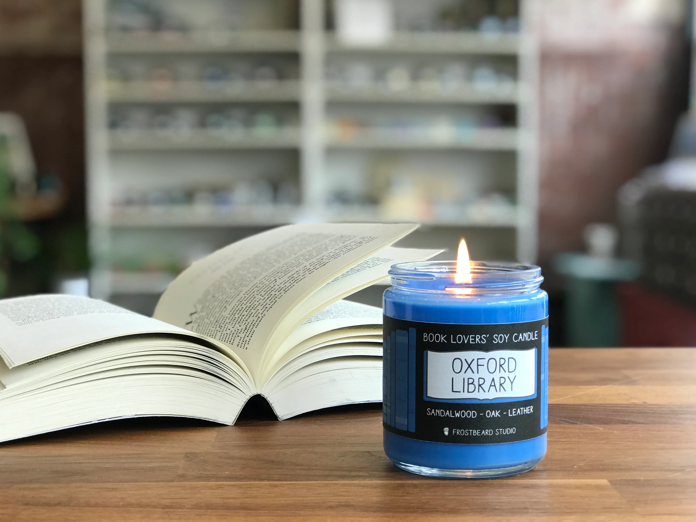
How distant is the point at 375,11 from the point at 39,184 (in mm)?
1826

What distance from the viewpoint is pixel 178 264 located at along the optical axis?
3908 mm

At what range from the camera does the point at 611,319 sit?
369 cm

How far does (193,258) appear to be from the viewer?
401cm

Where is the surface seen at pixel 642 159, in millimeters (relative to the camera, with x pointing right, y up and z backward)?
(1555, 538, -4217)

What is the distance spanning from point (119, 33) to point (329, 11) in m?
1.03

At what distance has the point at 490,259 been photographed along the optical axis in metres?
4.06

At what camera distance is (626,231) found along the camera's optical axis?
375cm

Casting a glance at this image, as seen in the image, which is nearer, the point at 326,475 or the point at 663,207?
the point at 326,475

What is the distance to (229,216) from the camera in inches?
152

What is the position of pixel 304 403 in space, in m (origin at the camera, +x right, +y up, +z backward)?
(-0.03, -0.10, -0.58)

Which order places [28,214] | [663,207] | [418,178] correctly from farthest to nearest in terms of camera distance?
[418,178], [28,214], [663,207]

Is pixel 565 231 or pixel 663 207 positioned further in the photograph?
pixel 565 231

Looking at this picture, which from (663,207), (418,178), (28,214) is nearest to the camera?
(663,207)

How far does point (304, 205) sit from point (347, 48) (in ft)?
2.65

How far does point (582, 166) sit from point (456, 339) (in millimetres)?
4004

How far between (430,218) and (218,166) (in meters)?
1.12

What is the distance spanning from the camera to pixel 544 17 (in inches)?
162

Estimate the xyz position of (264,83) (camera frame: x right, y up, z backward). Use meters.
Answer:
(-0.40, 0.86, -3.83)

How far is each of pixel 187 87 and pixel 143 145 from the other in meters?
0.35

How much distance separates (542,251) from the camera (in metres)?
4.26

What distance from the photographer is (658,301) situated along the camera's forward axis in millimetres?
2912
